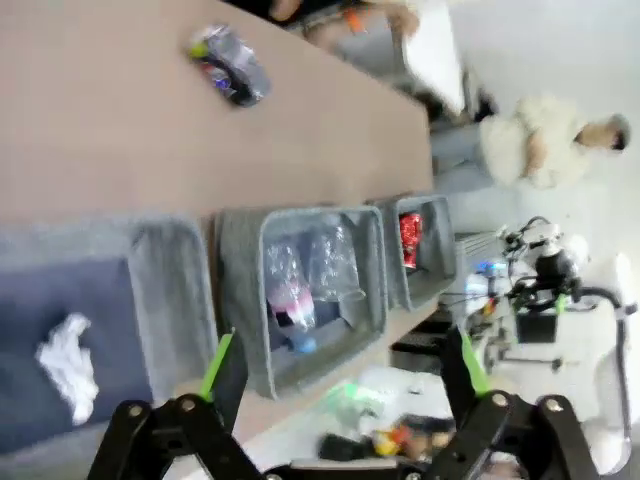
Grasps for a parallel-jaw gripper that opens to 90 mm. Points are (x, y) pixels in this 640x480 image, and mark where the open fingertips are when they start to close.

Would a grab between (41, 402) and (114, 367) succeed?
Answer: Yes

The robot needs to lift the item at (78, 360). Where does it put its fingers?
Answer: [[51, 393], [100, 375]]

